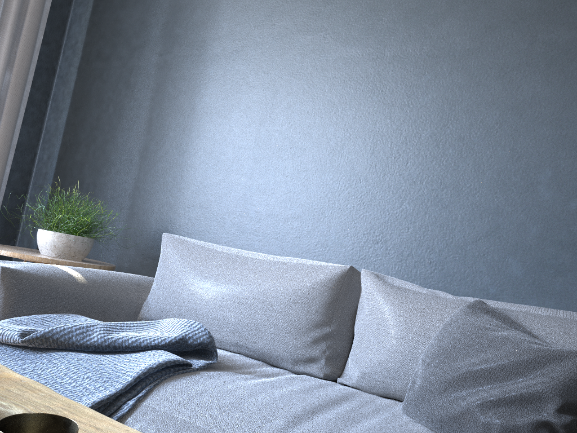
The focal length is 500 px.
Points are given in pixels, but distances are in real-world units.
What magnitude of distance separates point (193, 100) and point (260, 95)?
1.31 feet

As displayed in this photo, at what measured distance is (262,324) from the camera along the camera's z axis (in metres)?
1.67

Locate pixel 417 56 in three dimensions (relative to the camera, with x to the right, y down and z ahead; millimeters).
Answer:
(517, -670, 1996)

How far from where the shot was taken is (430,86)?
6.40 ft

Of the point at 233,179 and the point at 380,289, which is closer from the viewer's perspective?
the point at 380,289

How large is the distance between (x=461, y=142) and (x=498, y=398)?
1.08 metres

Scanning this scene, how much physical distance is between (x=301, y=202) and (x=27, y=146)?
1.87m

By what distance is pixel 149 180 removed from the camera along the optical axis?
258cm

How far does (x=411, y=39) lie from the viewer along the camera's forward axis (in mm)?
2022

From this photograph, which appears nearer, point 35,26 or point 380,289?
point 380,289

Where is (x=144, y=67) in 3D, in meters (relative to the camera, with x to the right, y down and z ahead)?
(-0.79, -0.86, 2.74)

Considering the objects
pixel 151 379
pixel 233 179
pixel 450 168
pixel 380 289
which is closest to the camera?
pixel 151 379

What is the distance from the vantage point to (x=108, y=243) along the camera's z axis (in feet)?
8.67

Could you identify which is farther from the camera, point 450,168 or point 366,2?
point 366,2

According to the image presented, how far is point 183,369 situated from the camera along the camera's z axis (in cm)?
136

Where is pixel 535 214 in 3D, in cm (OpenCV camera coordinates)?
(84, -3, 170)

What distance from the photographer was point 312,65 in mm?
2224

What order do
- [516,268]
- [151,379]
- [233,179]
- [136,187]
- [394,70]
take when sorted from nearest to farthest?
[151,379] < [516,268] < [394,70] < [233,179] < [136,187]

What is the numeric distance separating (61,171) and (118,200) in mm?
535

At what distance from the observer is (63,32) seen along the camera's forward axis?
3.11 meters

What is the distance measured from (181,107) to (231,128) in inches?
14.1

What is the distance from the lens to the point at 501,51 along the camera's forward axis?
6.05 ft

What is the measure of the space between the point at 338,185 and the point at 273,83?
0.61 m
